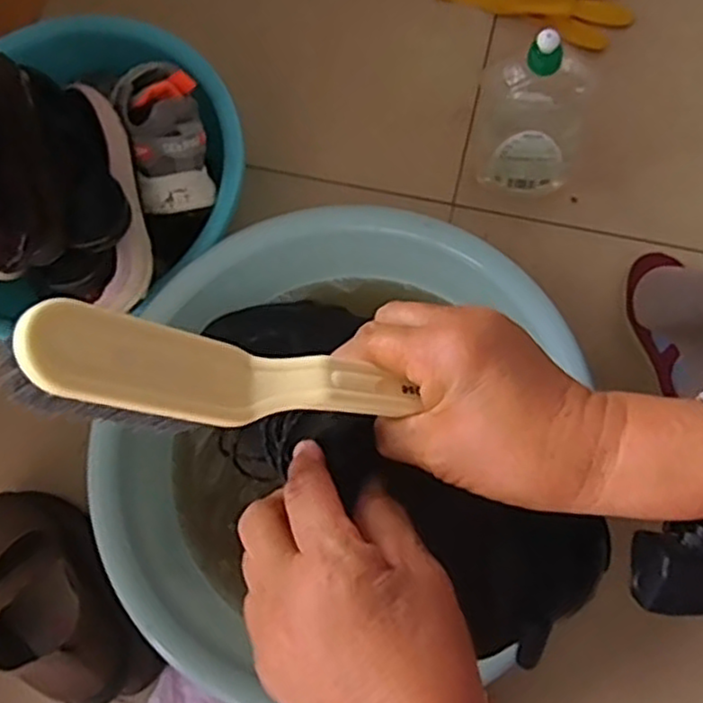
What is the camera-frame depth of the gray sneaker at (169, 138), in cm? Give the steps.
Edges: (148, 62), (177, 214)
Real size across the view ≈ 15.2 cm
Size in pixels = sqrt((177 - 148)^2 + (214 - 62)^2) = 155 px
Focal length ≈ 720 px
Depth = focal length * real size / size in pixels = 720 * 15.2 / 155 = 70.6 cm
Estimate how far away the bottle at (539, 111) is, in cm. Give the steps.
Edges: (548, 28), (515, 193)
Real size across the view ≈ 17.4 cm
Size in pixels = sqrt((548 - 515)^2 + (193 - 28)^2) = 168 px
Depth = focal length * real size / size in pixels = 720 * 17.4 / 168 = 74.6 cm
